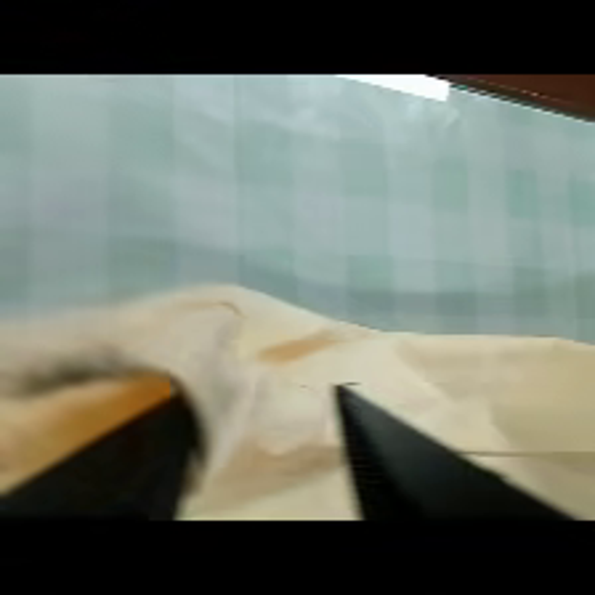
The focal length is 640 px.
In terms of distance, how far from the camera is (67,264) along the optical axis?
12.57 inches

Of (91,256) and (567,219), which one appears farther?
(567,219)

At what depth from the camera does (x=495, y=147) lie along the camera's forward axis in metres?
0.485

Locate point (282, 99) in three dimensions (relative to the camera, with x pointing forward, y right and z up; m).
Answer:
(0.393, 0.004, 0.128)

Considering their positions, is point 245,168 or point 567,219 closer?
point 245,168

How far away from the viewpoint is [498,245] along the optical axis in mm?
472

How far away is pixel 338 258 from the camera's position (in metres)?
0.397

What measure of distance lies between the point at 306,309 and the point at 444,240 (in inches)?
4.92

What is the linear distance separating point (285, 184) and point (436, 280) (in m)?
0.125

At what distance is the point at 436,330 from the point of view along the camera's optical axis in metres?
0.430

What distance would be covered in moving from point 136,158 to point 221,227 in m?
0.060

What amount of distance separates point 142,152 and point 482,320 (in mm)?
259

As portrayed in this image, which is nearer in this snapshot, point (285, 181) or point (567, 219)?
point (285, 181)

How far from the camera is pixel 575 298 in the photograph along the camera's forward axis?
507mm

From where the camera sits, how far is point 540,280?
0.489m

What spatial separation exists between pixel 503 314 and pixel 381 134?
0.516 ft

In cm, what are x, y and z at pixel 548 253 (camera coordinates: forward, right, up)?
(50.1, 21.3, 4.2)

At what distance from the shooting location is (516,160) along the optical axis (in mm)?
496

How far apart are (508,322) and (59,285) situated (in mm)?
313

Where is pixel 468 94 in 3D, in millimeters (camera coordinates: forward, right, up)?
(475, 143, 159)

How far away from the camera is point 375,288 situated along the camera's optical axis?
40.7cm
